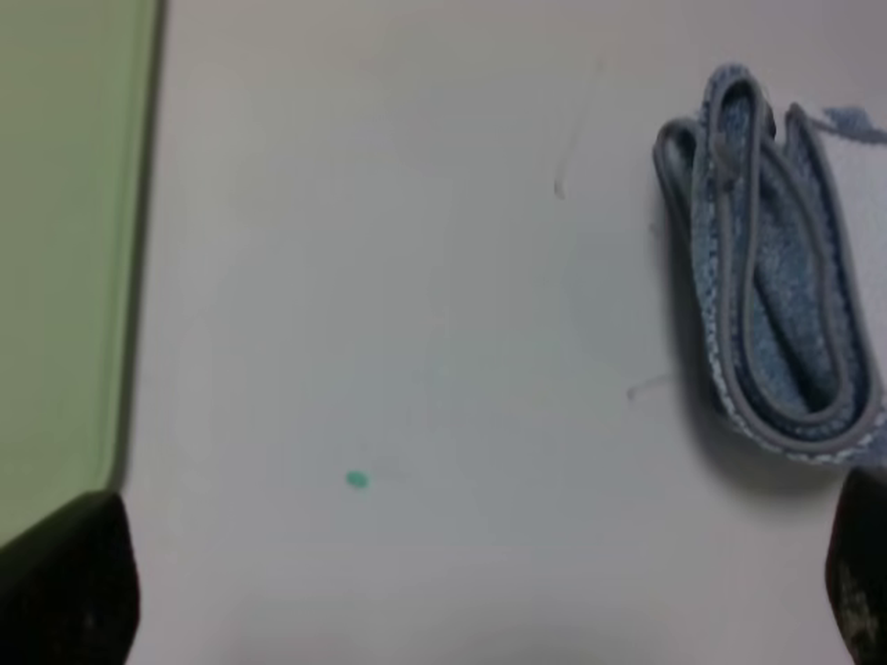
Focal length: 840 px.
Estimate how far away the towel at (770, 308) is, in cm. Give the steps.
Actual size ~ 14.6 cm
Edge pixels: (770, 108), (770, 449)
Size in the image = 449 - 108 = 341 px
Depth = focal length * actual size / size in the image = 840 * 14.6 / 341 = 36.0 cm
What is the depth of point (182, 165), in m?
0.328
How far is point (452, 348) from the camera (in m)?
0.360
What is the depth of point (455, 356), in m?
0.359
